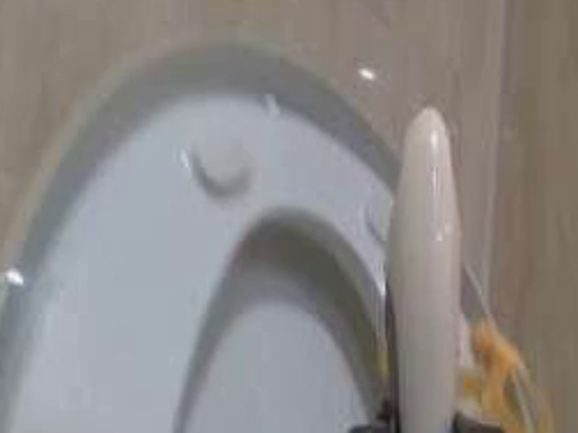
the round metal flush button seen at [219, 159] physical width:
1.5 inches
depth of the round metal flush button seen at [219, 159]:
18.0 inches
